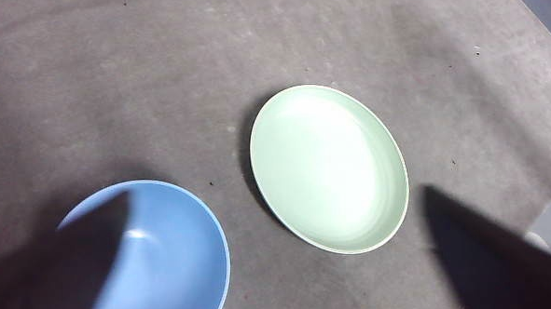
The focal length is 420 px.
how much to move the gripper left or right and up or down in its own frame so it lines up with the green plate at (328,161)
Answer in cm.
right 5.8 cm, down 17.6 cm
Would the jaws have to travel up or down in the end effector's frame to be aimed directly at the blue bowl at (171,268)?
down
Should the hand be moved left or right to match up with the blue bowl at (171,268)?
left
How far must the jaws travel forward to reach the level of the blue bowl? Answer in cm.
18.6 cm
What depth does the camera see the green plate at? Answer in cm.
50.0 cm
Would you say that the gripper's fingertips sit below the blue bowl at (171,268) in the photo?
no
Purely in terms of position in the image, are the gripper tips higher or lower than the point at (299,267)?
higher
